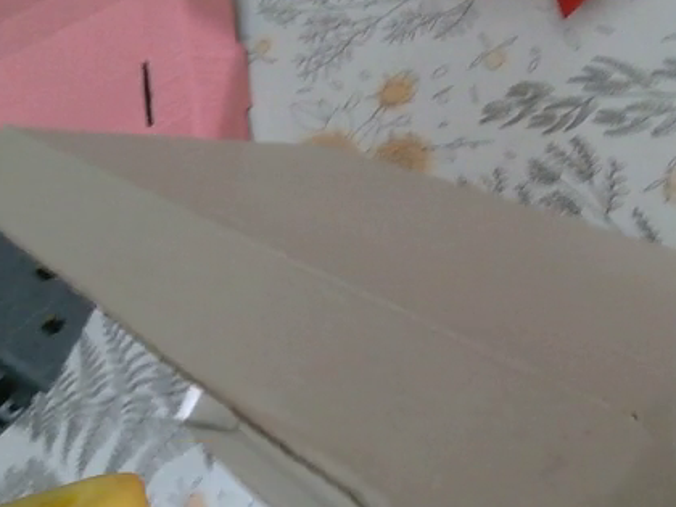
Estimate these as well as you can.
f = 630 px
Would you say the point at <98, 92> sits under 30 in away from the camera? Yes
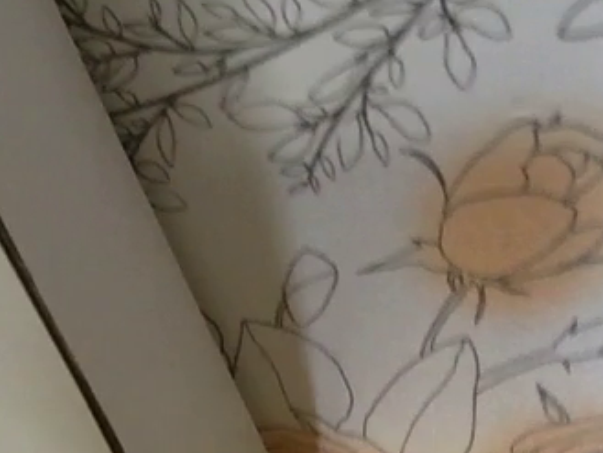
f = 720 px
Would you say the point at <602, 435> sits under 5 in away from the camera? Yes
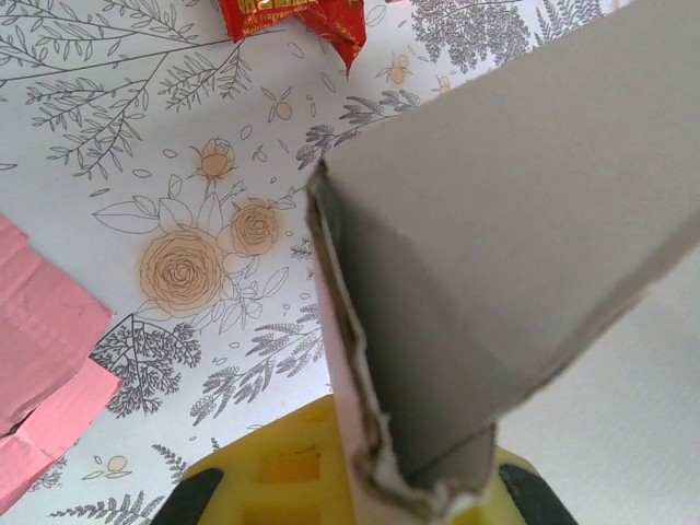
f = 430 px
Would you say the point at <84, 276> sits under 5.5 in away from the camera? No
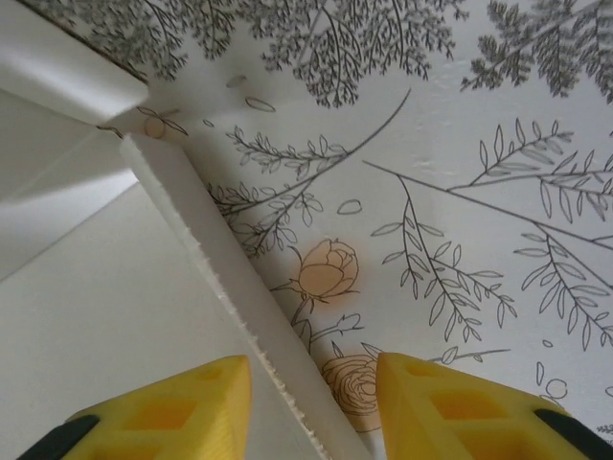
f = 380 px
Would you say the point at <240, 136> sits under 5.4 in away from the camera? Yes
